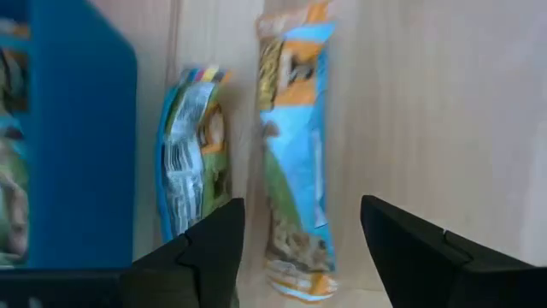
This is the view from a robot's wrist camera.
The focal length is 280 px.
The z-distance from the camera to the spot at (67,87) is 3.7 inches.
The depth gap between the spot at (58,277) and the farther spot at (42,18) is 1.9 inches.
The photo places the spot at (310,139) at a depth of 4.6 inches.
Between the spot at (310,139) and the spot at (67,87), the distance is 3.6 inches.
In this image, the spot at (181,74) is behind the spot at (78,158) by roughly 1.6 inches.
